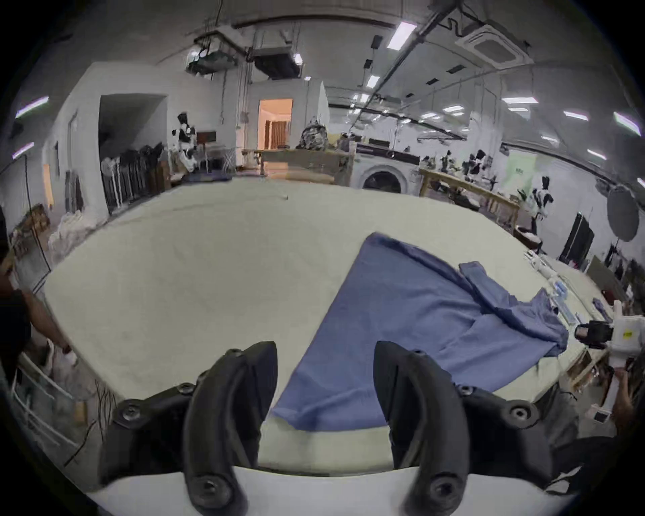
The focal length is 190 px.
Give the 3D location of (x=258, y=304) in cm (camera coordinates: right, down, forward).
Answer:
(-9.8, 7.0, 27.8)

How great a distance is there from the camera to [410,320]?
278 mm

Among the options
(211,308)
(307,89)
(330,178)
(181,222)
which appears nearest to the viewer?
(211,308)

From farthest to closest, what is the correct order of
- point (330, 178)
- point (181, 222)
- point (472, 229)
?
point (330, 178), point (472, 229), point (181, 222)

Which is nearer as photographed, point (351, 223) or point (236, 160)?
point (351, 223)

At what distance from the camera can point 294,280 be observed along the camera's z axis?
1.091 feet

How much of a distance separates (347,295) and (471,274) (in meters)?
0.339

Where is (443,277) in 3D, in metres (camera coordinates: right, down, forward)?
(0.282, 0.044, 0.390)

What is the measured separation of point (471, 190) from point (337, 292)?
198.1 centimetres

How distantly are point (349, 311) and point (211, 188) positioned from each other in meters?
0.851

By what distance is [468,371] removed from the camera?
193mm

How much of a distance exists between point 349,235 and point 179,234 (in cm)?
45.2

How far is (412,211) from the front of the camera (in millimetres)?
790

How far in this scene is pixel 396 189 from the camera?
61.93 inches

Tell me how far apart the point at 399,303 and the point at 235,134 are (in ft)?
21.257

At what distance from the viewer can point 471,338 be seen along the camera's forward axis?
0.241m

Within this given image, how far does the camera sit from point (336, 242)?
46.0cm

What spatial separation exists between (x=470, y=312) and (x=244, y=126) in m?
7.007

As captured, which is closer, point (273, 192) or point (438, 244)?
point (438, 244)

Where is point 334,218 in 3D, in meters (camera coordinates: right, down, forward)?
(0.035, -0.127, 0.592)

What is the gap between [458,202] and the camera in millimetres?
3574

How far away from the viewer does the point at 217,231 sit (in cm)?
43.8

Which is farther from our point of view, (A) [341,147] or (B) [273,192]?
(A) [341,147]
